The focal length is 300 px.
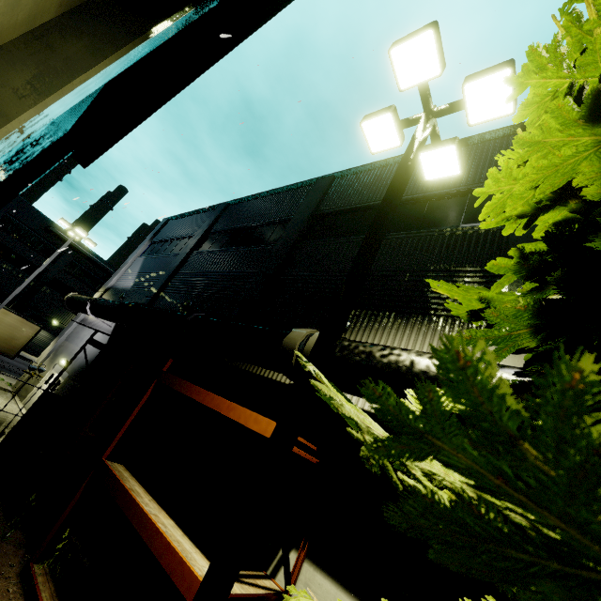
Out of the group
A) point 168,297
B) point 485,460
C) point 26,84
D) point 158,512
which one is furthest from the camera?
point 168,297

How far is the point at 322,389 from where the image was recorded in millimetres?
809

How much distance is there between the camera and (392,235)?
9305 mm

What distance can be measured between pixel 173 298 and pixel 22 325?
15.4 metres

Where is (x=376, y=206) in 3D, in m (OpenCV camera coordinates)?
(2.71, -3.38, 10.77)

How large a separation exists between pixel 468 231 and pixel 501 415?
29.1ft

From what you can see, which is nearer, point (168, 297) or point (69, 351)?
point (168, 297)

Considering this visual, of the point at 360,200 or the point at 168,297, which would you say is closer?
the point at 360,200

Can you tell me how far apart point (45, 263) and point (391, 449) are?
24.7 metres

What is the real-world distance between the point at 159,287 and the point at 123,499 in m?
11.9

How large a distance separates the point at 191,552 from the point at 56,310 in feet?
152

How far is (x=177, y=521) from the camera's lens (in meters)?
5.61

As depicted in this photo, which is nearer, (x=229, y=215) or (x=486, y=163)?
(x=486, y=163)

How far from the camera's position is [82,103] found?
8.22 metres

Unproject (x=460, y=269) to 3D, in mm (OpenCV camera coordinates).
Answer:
(3880, -740, 7281)

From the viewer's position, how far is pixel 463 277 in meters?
7.11

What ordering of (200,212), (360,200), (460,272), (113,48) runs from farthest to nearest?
(200,212), (360,200), (460,272), (113,48)

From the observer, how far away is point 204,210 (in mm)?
20766

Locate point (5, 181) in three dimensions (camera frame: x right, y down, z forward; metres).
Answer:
(-9.71, -3.90, 9.88)

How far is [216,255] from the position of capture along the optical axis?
49.8ft

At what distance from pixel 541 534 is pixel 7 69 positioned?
179 inches

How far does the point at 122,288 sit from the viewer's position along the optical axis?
774 inches

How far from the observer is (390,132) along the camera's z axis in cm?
570
